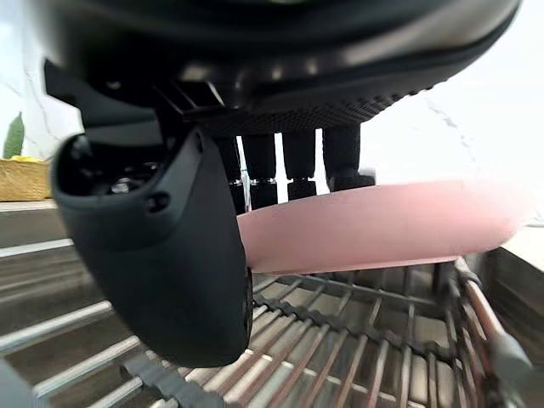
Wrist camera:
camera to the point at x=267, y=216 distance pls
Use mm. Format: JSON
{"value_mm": 86}
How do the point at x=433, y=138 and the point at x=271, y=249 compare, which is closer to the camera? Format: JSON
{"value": "point at x=271, y=249"}
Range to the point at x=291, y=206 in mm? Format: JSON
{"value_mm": 84}
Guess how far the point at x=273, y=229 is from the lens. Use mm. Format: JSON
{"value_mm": 86}
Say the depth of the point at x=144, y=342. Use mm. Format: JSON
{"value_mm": 62}
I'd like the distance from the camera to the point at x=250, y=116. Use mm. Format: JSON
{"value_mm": 74}
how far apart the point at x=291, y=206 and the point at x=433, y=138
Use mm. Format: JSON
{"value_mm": 376}
